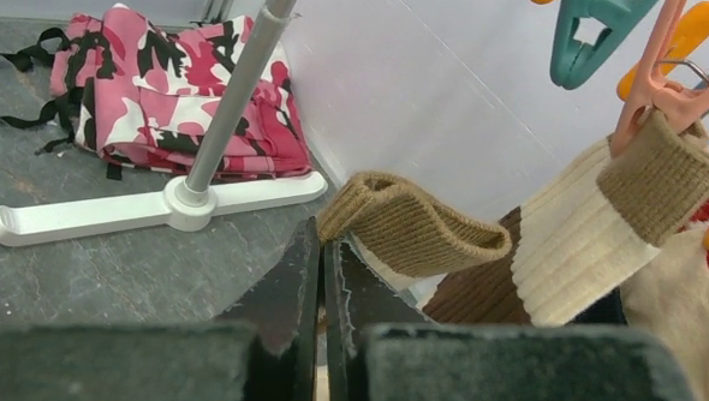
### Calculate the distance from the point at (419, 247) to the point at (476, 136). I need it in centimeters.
47.9 centimeters

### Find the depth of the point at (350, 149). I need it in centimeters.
72.8 centimeters

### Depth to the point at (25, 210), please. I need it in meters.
0.447 meters

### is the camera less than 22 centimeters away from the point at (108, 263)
no

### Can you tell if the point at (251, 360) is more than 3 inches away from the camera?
no

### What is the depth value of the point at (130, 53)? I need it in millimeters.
618 millimeters

